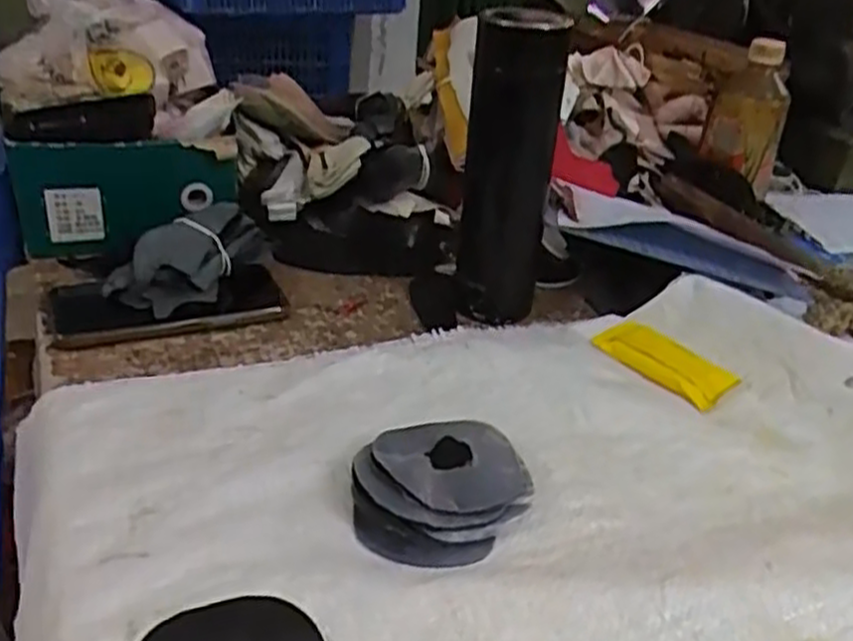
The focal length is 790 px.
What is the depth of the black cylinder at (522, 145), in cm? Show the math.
Endpoints: (527, 8), (482, 323)
Actual span ≈ 24.3 cm
Span in the image = √((527 − 482)² + (323 − 8)²) = 318 px
Depth = focal length × actual span ÷ span in the image = 790 × 24.3 ÷ 318 = 60.4 cm
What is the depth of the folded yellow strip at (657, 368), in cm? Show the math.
Endpoints: (608, 328), (721, 396)
Actual span ≈ 9.6 cm
Span in the image = √((721 − 608)² + (396 − 328)²) = 132 px
Depth = focal length × actual span ÷ span in the image = 790 × 9.6 ÷ 132 = 57.5 cm
